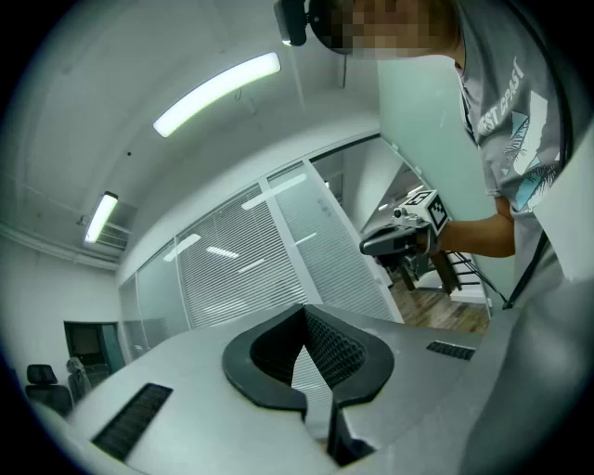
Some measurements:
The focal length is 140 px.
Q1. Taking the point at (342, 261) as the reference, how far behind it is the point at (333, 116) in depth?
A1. 0.39 m

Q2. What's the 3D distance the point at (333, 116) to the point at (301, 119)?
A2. 0.42 m

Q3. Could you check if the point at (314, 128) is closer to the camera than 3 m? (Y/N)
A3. Y

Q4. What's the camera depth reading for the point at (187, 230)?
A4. 1.47 m

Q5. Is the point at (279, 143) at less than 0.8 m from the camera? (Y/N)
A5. N

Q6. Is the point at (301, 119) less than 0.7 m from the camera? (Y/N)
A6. N

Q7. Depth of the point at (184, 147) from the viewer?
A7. 1.80 m

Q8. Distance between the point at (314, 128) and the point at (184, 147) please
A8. 2.23 m

